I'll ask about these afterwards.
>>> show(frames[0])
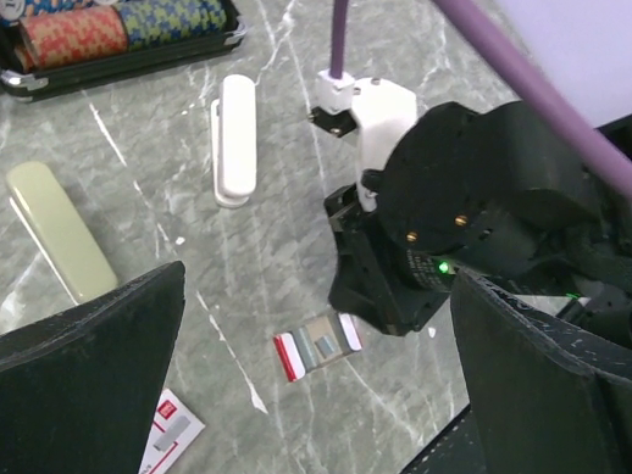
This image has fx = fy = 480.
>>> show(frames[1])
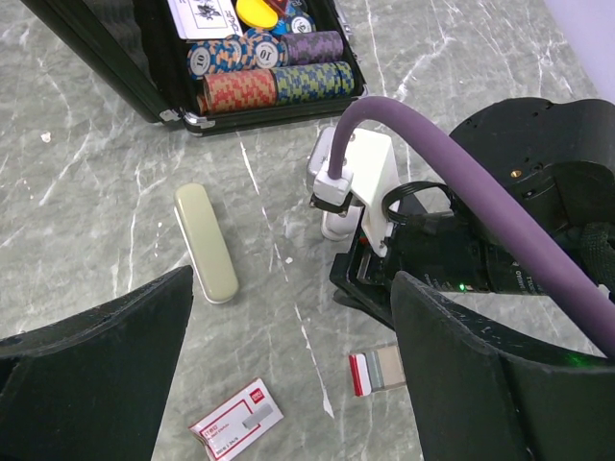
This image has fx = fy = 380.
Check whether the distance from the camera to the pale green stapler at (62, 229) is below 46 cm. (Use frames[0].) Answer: yes
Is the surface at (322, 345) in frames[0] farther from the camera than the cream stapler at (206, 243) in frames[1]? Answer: yes
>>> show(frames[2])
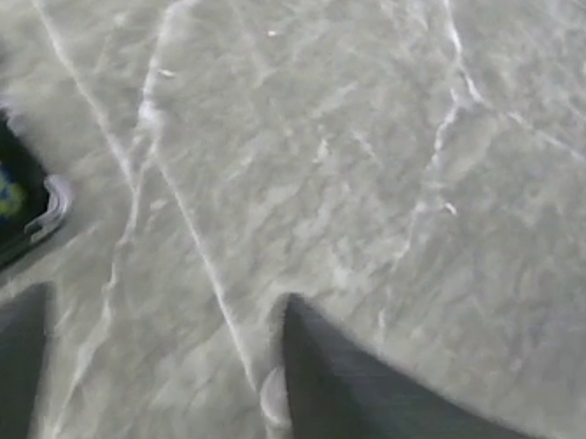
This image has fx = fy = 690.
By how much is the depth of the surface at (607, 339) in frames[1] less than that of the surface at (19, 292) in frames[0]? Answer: 26.0 cm
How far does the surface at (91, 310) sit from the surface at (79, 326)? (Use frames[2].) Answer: 1.0 cm
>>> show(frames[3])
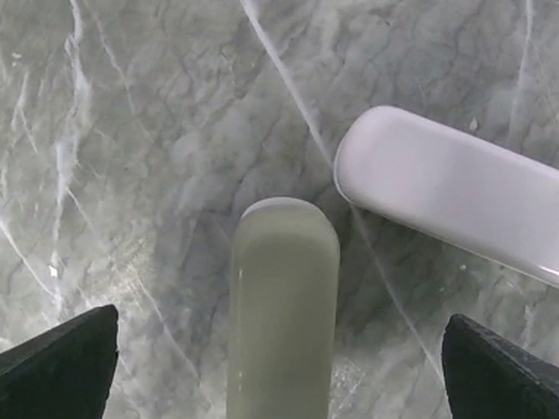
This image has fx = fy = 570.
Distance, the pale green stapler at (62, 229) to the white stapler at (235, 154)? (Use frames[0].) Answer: 13.8 cm
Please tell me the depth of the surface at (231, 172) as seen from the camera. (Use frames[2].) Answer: 38.5 cm
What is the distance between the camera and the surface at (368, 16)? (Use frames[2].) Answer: 46.4 cm
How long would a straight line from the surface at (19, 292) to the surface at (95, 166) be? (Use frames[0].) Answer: 10.9 cm
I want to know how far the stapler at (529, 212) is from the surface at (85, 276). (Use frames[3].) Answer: 14.0 cm
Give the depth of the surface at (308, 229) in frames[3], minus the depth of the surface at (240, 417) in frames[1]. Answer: -16.9 cm
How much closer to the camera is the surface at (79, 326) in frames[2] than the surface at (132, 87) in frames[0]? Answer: 9.3 cm
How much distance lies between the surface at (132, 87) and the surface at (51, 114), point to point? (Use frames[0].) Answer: 7.0 cm
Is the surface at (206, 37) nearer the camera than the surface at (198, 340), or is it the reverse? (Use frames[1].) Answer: the surface at (198, 340)
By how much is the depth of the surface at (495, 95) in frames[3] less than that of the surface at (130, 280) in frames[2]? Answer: 15.1 cm
